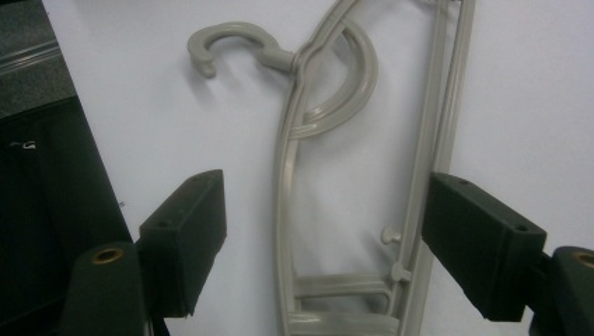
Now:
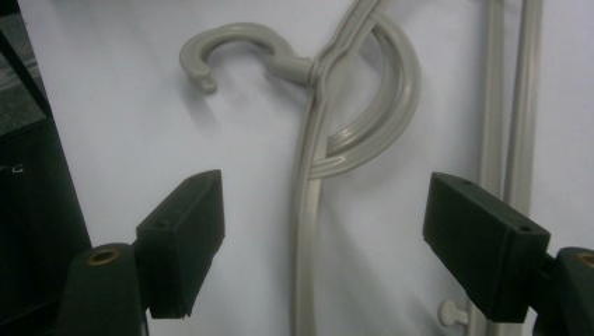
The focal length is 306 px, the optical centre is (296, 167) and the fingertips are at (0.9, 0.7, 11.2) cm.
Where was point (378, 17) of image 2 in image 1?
[348, 22]
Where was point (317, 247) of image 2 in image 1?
[293, 195]
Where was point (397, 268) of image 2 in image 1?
[353, 209]
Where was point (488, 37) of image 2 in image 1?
[433, 41]
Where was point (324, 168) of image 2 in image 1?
[300, 132]
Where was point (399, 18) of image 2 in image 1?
[366, 24]
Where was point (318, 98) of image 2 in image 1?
[298, 83]
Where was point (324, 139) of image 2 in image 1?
[300, 115]
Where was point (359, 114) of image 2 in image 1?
[329, 96]
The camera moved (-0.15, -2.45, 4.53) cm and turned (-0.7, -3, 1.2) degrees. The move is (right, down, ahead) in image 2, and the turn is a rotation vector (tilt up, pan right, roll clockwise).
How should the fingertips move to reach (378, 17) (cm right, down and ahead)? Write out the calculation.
Same point in image 1: (348, 22)
Lens distortion: small
With the camera's turn undone = (348, 22) rotated by (0.7, 3, -1.2) degrees = (362, 15)
Disparity in x = 362 - 378 = -16 px
Pixels from centre = 362 - 296 = 66 px
Depth = (focal length · move right - pixels from centre · move ahead) / disparity = (306 · (-0.15) - 66 · 4.53) / (-16) = (-45.9 - 298.98) / (-16) = -344.88 / (-16) = 21.6 cm
Right of the camera ≈ 5.9 cm
Down from the camera ≈ -10.7 cm
From the fingertips = (right, down, depth) - fingertips = (5.9, -10.7, 21.6) - (0.9, 0.7, 11.2) = (5.0, -11.4, 10.4) cm
Between the fingers? no
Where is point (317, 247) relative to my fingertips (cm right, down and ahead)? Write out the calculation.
Same point in image 1: (293, 195)
Lens distortion: small
With the camera's turn undone = (293, 195) rotated by (0.7, 3, -1.2) degrees = (310, 191)
Disparity in y = 191 - 247 = -56 px
Pixels from centre = 191 - 167 = 24 px
Depth = (focal length · move down - pixels from centre · move ahead) / disparity = (306 · (-2.45) - 24 · 4.53) / (-56) = (-749.7 - 108.72) / (-56) = -858.42 / (-56) = 15.3 cm
Right of the camera = (x - centre x) · depth / focal length = (317 - 296) · 15.3 / 306 = 1.1 cm
Down from the camera = (y - centre y) · depth / focal length = (247 - 167) · 15.3 / 306 = 4.0 cm
From the fingertips = (right, down, depth) - fingertips = (1.1, 4.0, 15.3) - (0.9, 0.7, 11.2) = (0.2, 3.3, 4.1) cm
Between the fingers? no
